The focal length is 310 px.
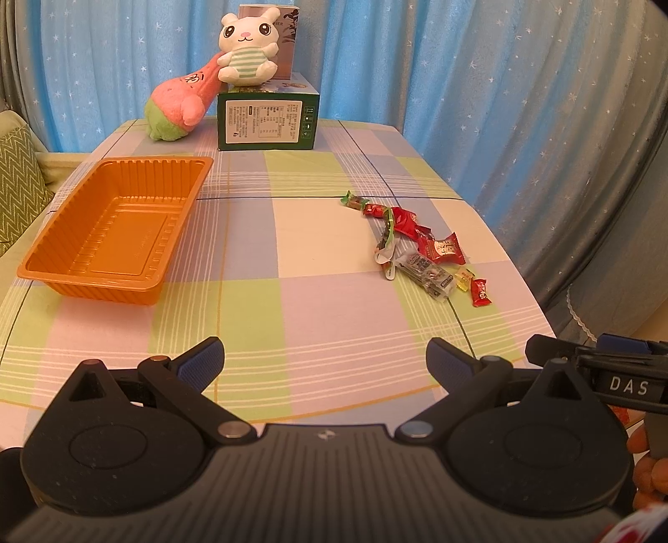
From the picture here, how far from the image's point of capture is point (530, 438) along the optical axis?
0.048 metres

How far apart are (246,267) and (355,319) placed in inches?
6.05

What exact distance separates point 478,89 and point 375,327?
83.6 centimetres

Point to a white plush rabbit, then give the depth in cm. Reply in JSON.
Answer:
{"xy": [246, 46], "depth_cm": 49.6}

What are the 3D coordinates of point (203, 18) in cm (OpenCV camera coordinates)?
(-38.0, -76.5, 68.7)

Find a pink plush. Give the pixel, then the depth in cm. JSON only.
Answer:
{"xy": [180, 105], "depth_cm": 55.3}

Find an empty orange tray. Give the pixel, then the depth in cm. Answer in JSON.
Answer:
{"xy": [117, 230], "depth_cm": 39.9}

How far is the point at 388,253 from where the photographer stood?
42.2 cm

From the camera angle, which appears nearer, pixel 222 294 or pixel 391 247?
pixel 222 294

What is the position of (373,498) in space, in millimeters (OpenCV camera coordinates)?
(8, 39, 41)

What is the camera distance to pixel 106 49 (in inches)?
27.71

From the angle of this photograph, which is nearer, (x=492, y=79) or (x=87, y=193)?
(x=87, y=193)

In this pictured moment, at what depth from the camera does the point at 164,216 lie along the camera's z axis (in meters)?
0.433

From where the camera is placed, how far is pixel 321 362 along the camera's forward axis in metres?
0.315

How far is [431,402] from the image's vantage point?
0.963ft

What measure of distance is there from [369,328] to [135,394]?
0.298m

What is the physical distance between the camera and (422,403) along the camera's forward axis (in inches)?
11.50

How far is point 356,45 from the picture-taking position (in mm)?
779

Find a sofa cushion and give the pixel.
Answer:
[17,188]

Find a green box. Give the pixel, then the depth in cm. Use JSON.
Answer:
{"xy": [267, 121], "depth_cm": 58.1}

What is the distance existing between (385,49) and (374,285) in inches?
29.26
